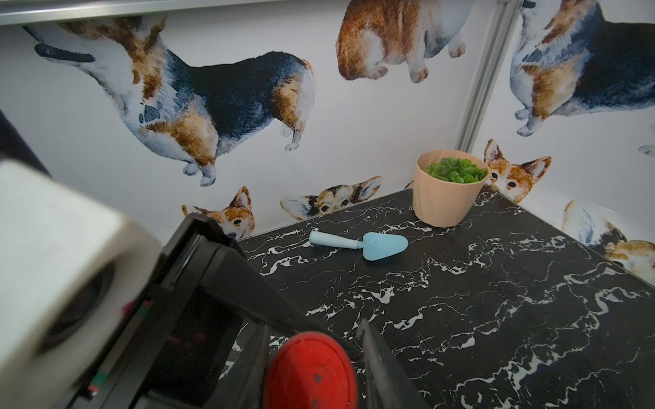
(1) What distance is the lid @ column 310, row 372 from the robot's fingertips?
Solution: 17 millimeters.
